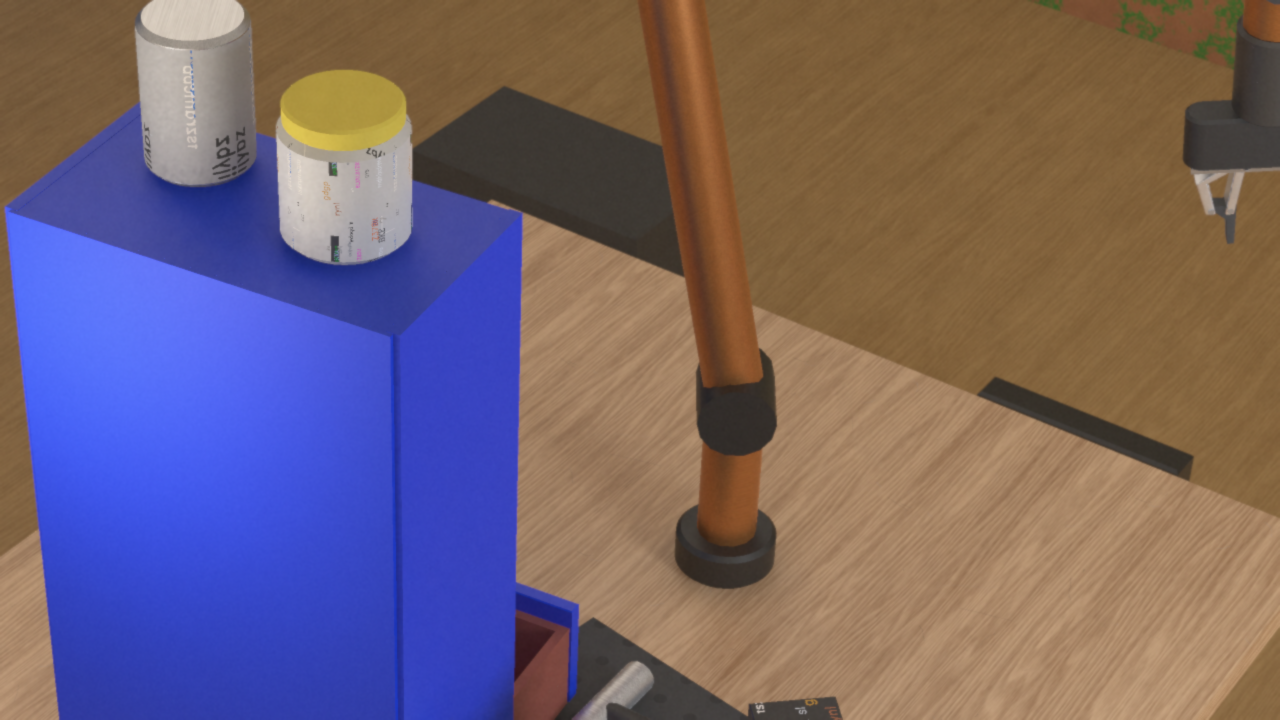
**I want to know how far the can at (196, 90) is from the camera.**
1.85 m

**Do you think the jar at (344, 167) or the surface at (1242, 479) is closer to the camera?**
the jar at (344, 167)

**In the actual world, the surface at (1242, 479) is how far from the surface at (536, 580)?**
1.96 m

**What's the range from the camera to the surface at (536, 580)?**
2.44 m

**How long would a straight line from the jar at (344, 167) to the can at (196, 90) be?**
0.13 m

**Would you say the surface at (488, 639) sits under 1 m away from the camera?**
nope

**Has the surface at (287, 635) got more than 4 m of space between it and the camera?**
nope

